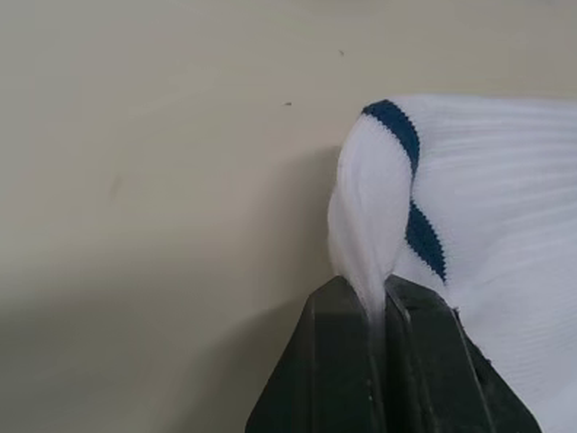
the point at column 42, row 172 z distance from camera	101 millimetres.
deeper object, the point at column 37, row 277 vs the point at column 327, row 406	The point at column 37, row 277.
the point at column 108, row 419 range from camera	85 millimetres.
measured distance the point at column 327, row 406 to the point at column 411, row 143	65 millimetres.
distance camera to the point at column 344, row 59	152 millimetres.
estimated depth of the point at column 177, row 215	107 millimetres.
